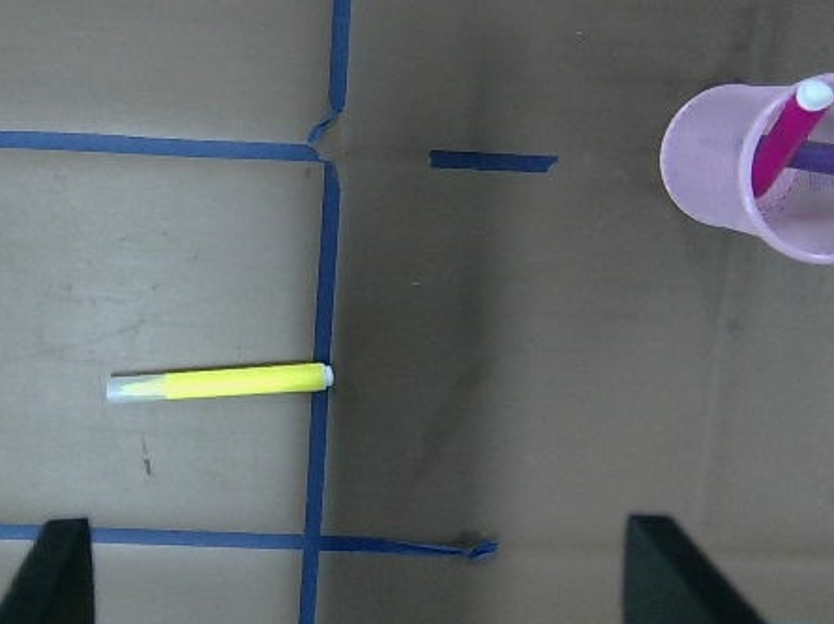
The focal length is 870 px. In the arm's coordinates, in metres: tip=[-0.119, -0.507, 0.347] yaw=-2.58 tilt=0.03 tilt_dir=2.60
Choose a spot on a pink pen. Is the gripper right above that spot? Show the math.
Pink pen: at (808, 105)
Where the gripper would land: (308, 233)
Gap right in the image ≈ 0.224 m
Gap up in the image ≈ 0.072 m
Image right, in the arm's axes = (cos(yaw), sin(yaw)) = (cos(-2.58), sin(-2.58)) = (-0.846, -0.533)
Image up, in the arm's axes = (-sin(yaw), cos(yaw)) = (0.533, -0.846)
Move = gap right * image right + gap up * image up = 0.224 * (-0.846, -0.533) + 0.072 * (0.533, -0.846) = (-0.151, -0.180) m
Goal = tip + move = (-0.119, -0.507) + (-0.151, -0.180) = (-0.270, -0.687) m
Distance to move = sqrt((-0.151)^2 + (-0.180)^2) = 0.235 m
Lined up (within 0.02 m)? 0.235 >= 0.02, so no
